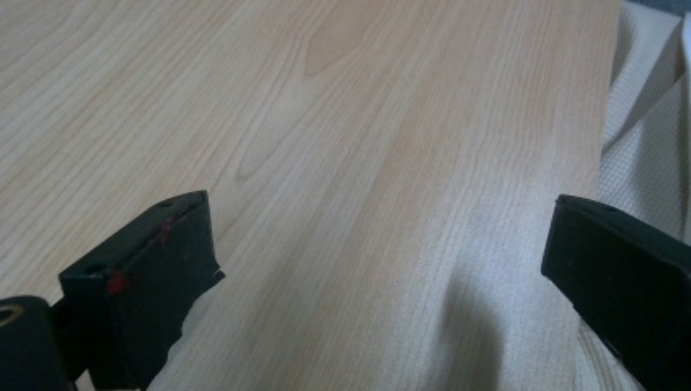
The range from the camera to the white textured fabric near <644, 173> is 6 inches.
